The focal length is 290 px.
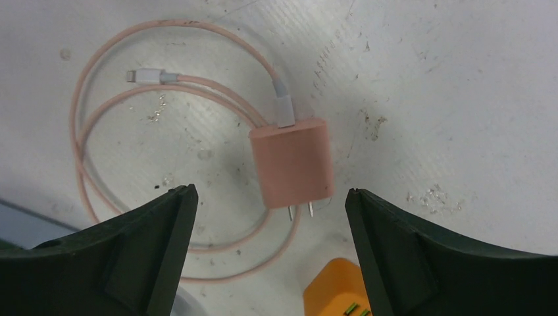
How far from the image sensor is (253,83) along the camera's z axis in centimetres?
16.7

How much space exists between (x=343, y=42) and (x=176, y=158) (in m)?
0.12

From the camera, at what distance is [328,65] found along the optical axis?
0.16 meters

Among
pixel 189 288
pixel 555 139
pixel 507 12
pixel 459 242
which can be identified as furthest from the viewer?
pixel 189 288

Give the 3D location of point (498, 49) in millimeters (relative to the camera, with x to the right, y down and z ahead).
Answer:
(122, -59, 155)

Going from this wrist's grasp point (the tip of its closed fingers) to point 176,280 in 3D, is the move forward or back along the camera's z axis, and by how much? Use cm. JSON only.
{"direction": "back", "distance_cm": 2.7}

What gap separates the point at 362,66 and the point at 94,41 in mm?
155

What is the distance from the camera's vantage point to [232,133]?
7.00 inches

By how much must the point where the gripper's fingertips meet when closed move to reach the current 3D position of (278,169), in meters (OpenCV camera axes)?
(0.004, -0.012, 0.002)

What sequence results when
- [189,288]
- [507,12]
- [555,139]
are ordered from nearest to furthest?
1. [507,12]
2. [555,139]
3. [189,288]

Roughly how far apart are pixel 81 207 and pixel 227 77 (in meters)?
0.14

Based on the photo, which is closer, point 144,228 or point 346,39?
point 144,228

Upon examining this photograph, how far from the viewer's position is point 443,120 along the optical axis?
16.9cm

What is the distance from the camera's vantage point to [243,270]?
21.2 cm

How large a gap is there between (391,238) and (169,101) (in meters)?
0.14

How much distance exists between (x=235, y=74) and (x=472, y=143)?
149 millimetres

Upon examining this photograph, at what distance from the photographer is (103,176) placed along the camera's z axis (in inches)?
7.55

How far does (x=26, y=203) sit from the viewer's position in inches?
7.93

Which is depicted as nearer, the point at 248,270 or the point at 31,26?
the point at 31,26

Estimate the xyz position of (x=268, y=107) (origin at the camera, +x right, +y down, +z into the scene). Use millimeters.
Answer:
(-5, -30, 172)

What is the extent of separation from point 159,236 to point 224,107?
0.09 metres

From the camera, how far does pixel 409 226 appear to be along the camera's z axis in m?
0.09

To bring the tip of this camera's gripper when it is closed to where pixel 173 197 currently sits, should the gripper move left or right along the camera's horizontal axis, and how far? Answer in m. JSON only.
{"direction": "left", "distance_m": 0.042}

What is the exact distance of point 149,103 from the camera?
0.570 feet

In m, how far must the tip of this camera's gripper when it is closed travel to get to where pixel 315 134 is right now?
0.04

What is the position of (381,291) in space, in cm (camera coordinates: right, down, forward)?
(3.8, 4.9, 10.3)

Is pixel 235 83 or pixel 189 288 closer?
pixel 235 83
